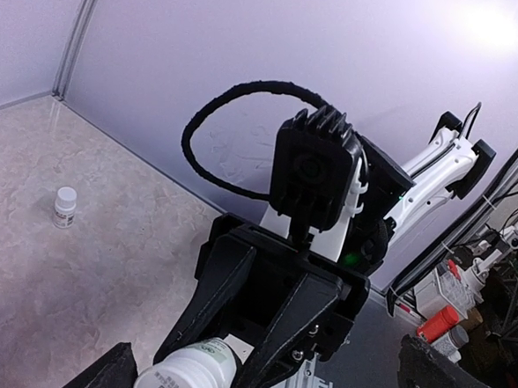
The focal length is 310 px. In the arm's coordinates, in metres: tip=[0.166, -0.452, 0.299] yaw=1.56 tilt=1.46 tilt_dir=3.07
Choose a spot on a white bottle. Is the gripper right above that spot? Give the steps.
White bottle: pixel (186, 386)
Where the gripper would land: (239, 383)
Offset right in the image ~ -0.023 m
Offset up in the image ~ -0.012 m
Image right, in the arm's axes = (cos(yaw), sin(yaw)) = (cos(1.56), sin(1.56)) = (0.011, 1.000)
Image up, in the arm's axes = (-sin(yaw), cos(yaw)) = (-1.000, 0.011)
Move = offset right * image right + offset up * image up = -0.023 * (0.011, 1.000) + (-0.012) * (-1.000, 0.011) = (0.012, -0.023) m
New position = tip + move = (0.166, -0.452) + (0.012, -0.023) = (0.178, -0.475) m
Distance to move = sqrt(0.012**2 + (-0.023)**2) = 0.026 m
Lined up (within 0.02 m)? 0.026 >= 0.02, so no
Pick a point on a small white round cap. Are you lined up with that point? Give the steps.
Small white round cap: pixel (66, 197)
Where the gripper would land: (239, 383)
Offset right in the image ~ -0.189 m
Offset up in the image ~ 0.271 m
Image right, in the arm's axes = (cos(yaw), sin(yaw)) = (cos(1.56), sin(1.56)) = (0.011, 1.000)
Image up, in the arm's axes = (-sin(yaw), cos(yaw)) = (-1.000, 0.011)
Move = offset right * image right + offset up * image up = -0.189 * (0.011, 1.000) + 0.271 * (-1.000, 0.011) = (-0.273, -0.186) m
New position = tip + move = (0.166, -0.452) + (-0.273, -0.186) = (-0.107, -0.638) m
Distance to move = sqrt((-0.273)**2 + (-0.186)**2) = 0.330 m
Lined up (within 0.02 m)? 0.330 >= 0.02, so no
